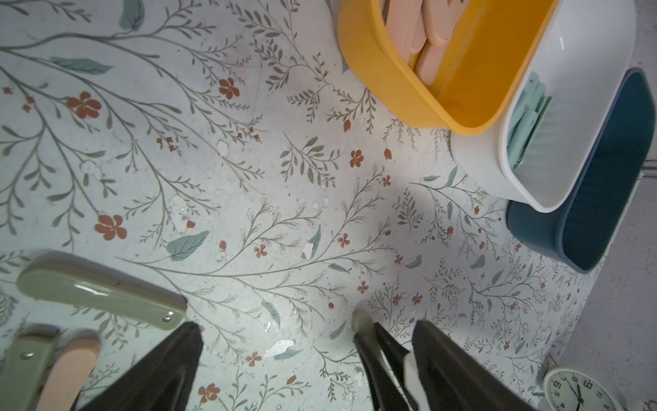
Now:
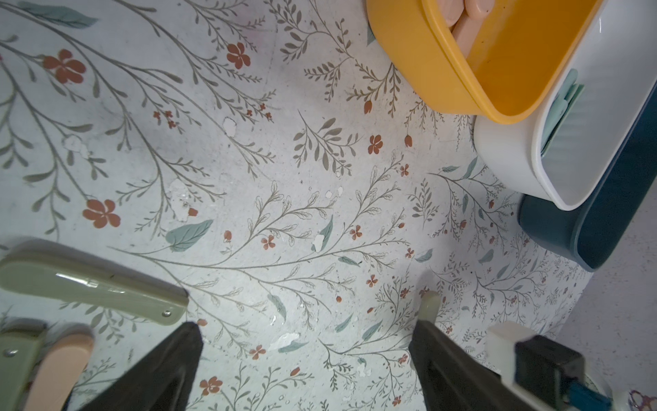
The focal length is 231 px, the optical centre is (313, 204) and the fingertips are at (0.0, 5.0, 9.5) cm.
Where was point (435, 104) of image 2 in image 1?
[408, 120]
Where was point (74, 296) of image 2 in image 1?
[84, 302]
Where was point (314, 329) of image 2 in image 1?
[308, 336]
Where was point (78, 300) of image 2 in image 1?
[87, 306]
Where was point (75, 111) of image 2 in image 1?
[92, 141]
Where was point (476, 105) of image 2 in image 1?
[441, 120]
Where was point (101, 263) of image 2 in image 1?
[109, 272]
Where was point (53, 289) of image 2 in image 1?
[66, 296]
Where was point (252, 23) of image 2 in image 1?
[240, 62]
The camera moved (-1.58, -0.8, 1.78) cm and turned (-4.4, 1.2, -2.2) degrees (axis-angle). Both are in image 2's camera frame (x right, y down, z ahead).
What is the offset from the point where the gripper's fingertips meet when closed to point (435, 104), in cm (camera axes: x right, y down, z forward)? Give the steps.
Match in image 1: (408, 120)
Lens distortion: small
With the camera's turn undone = (408, 120) rotated by (4.4, -1.2, 2.2) degrees = (409, 104)
Parallax in x = 409 - 435 = -26 px
Pixels from centre = 409 - 313 = 96 px
Depth = (focal length * move right - pixels from centre * move ahead) / parallax = (231 * (-1.58) - 96 * 1.78) / (-26) = (-364.98 - 170.88) / (-26) = -535.86 / (-26) = 20.6 cm
Right of the camera: about 11.0 cm
Down from the camera: about -8.4 cm
From the fingertips = (right, down, depth) - fingertips = (11.0, -8.4, 20.6) - (0.0, 5.0, 9.5) = (11.0, -13.4, 11.1) cm
Between the fingers? no
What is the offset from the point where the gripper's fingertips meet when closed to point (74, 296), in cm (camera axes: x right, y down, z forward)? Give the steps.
Match in image 1: (84, 302)
Lens distortion: small
With the camera's turn undone = (84, 302) rotated by (4.4, -1.2, 2.2) degrees = (78, 275)
Parallax in y = 275 - 296 = -21 px
Pixels from centre = 275 - 204 = 71 px
Depth = (focal length * move down - pixels from centre * move ahead) / parallax = (231 * (-0.8) - 71 * 1.78) / (-21) = (-184.8 - 126.38) / (-21) = -311.18 / (-21) = 14.8 cm
Right of the camera: about -15.3 cm
Down from the camera: about 5.6 cm
From the fingertips = (right, down, depth) - fingertips = (-15.3, 5.6, 14.8) - (0.0, 5.0, 9.5) = (-15.3, 0.6, 5.3) cm
Between the fingers? no
